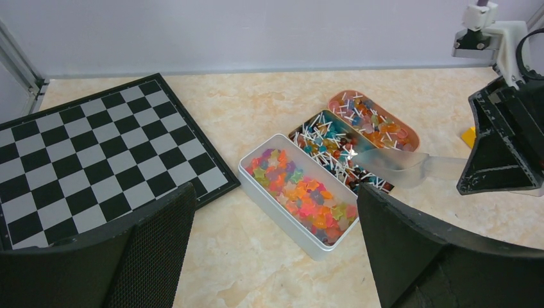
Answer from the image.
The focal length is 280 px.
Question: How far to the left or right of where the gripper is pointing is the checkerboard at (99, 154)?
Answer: left: 29.2 centimetres

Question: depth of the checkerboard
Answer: approximately 45.2 centimetres

